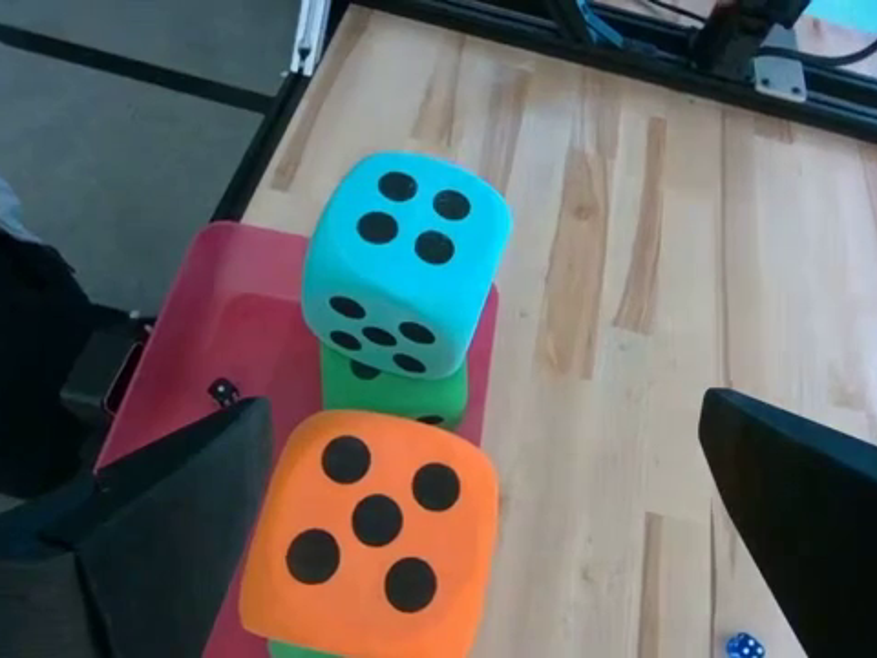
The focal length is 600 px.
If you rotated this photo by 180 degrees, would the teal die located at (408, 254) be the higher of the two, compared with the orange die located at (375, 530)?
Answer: No
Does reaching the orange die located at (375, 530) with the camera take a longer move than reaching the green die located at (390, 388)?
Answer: No
